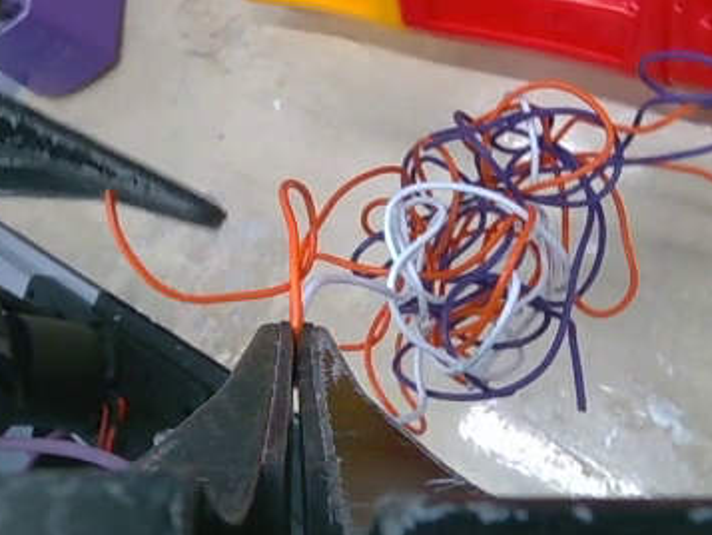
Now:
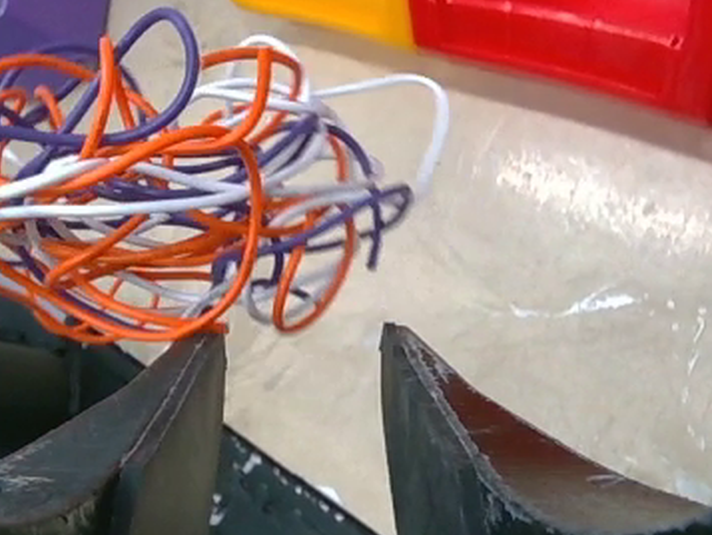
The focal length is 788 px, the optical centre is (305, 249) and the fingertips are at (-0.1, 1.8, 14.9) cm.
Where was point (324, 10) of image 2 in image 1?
out of view
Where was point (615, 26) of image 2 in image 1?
out of view
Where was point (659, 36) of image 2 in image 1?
[620, 5]
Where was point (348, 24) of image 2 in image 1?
[343, 8]
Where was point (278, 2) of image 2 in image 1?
out of view
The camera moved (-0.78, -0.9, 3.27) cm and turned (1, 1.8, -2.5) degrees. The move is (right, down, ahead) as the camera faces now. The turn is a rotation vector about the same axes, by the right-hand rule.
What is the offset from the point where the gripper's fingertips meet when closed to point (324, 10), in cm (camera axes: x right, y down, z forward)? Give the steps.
Match in image 1: out of view, so can't triangulate
Depth by eye ≈ 35.2 cm
Right of the camera = (x - centre x) · depth / focal length = (324 - 305) · 35.2 / 788 = 0.8 cm
Down from the camera = (y - centre y) · depth / focal length = (10 - 249) · 35.2 / 788 = -10.7 cm
From the fingertips = (right, down, depth) - fingertips = (0.8, -10.7, 35.2) - (-0.1, 1.8, 14.9) = (0.9, -12.5, 20.3) cm
Between the fingers? no
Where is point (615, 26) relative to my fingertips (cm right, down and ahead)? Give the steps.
Match in image 1: out of view, so can't triangulate
Depth by eye ≈ 25.5 cm
Right of the camera = (x - centre x) · depth / focal length = (615 - 305) · 25.5 / 788 = 10.0 cm
Down from the camera = (y - centre y) · depth / focal length = (26 - 249) · 25.5 / 788 = -7.2 cm
From the fingertips = (right, down, depth) - fingertips = (10.0, -7.2, 25.5) - (-0.1, 1.8, 14.9) = (10.1, -9.0, 10.6) cm
Between the fingers? no
